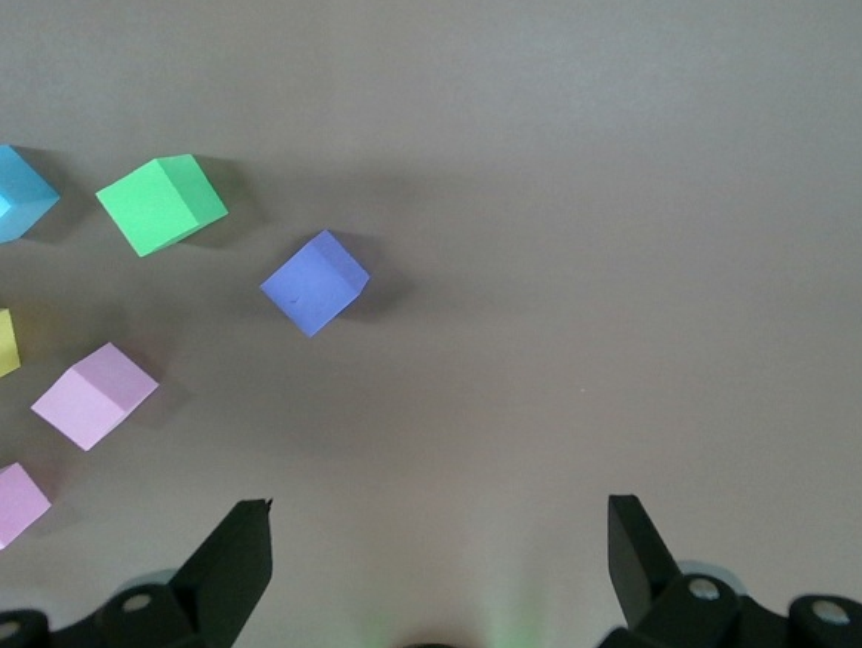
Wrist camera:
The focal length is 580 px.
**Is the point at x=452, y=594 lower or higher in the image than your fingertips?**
The point at x=452, y=594 is lower in the image.

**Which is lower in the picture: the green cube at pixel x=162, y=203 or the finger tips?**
In the picture, the finger tips appear lower than the green cube at pixel x=162, y=203.

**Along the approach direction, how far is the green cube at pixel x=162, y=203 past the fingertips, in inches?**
The approach-axis offset between the TCP and the green cube at pixel x=162, y=203 is 12.2 inches.

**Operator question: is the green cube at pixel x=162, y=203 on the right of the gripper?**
No.

